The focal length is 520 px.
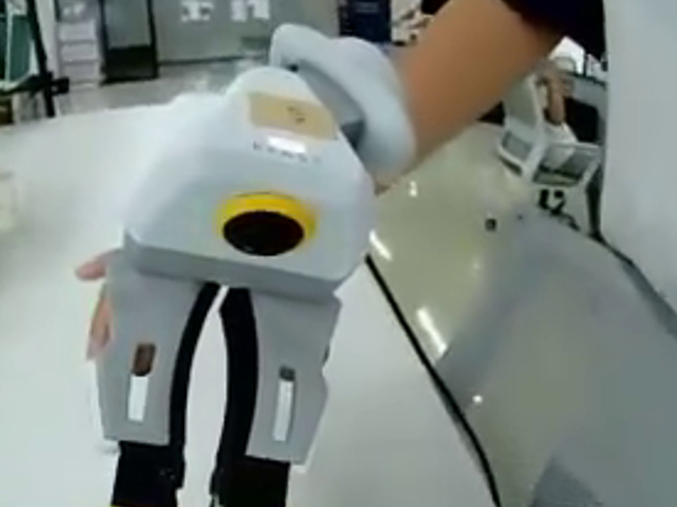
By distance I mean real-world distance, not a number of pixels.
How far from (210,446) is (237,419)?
20.5 centimetres

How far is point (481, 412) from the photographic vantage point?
1.334 ft

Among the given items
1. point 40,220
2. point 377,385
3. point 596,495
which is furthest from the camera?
point 40,220

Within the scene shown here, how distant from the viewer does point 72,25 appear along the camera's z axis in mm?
5205

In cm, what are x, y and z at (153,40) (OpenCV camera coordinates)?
(-203.7, -258.3, 553.3)

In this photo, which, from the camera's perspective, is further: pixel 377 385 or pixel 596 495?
pixel 377 385

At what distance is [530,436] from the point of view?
36.7 centimetres

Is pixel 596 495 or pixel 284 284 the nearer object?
pixel 284 284

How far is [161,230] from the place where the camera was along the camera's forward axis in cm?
14.6

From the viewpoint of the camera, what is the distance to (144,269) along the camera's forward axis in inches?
6.53

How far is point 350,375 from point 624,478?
243 millimetres

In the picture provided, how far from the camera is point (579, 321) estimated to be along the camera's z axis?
0.35 m

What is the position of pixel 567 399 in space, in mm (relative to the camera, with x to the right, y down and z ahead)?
(175, 100, 349)

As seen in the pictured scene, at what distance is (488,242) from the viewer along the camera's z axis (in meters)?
2.65

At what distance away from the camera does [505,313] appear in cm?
40.6

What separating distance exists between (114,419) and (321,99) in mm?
121

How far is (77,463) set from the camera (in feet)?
1.02

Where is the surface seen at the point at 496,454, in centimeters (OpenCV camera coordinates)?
(13.4, 15.3, 38.3)

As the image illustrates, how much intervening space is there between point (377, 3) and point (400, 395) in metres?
6.42

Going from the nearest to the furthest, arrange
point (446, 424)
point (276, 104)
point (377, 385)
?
1. point (276, 104)
2. point (446, 424)
3. point (377, 385)

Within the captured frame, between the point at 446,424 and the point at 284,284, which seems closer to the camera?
the point at 284,284

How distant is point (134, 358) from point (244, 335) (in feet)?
0.14

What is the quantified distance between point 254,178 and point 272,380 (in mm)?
74
